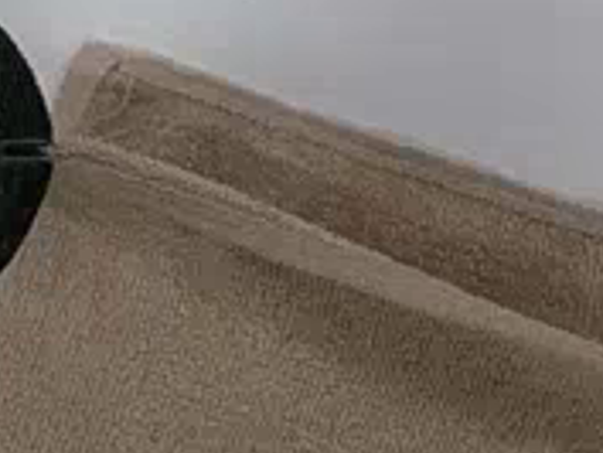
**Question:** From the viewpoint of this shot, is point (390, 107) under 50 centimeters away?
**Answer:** yep

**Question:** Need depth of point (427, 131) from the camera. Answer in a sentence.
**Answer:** I'd say 27 centimeters.

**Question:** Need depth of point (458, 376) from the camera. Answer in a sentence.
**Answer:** It's roughly 25 centimeters from the lens.

